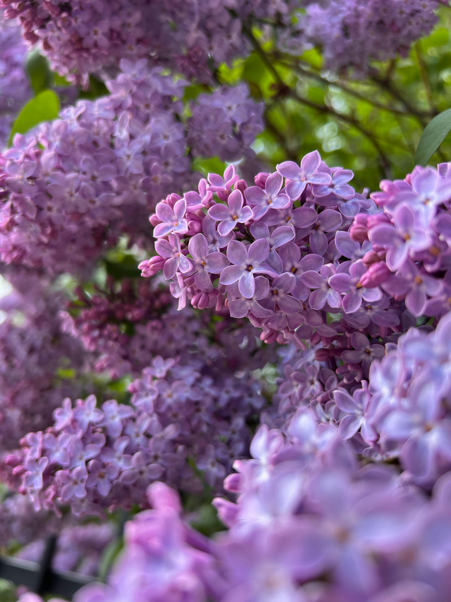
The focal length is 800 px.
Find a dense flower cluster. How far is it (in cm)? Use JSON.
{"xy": [157, 331], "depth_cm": 41.7}
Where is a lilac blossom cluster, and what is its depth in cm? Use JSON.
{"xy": [269, 248], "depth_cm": 27.8}
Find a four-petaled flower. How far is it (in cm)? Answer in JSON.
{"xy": [246, 265], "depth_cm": 27.8}
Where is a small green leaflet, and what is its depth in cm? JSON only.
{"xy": [36, 112], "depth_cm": 44.6}
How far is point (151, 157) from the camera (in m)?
0.38
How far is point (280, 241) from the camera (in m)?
0.28
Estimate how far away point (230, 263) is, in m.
0.28
